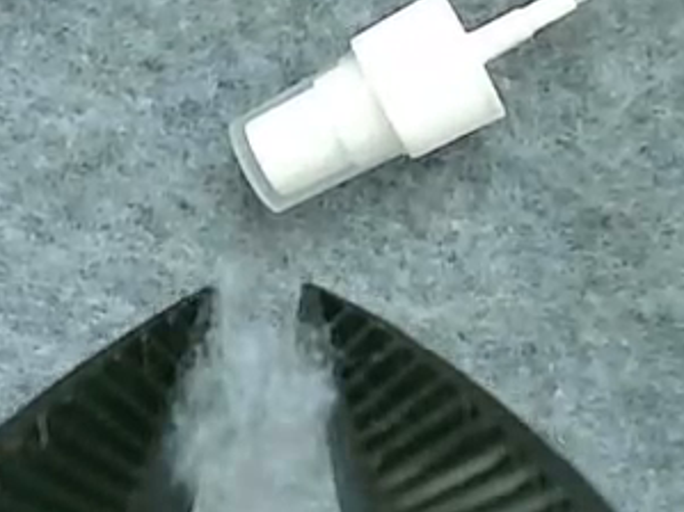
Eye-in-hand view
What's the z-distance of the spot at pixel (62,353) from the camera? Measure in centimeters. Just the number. 18.8
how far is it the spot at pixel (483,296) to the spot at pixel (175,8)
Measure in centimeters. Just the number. 7.5
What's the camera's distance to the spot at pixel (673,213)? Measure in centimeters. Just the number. 18.7
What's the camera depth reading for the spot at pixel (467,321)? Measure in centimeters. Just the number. 19.0
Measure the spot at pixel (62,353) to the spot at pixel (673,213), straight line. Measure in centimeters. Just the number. 11.2
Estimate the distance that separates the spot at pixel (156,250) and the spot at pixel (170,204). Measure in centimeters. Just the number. 0.9
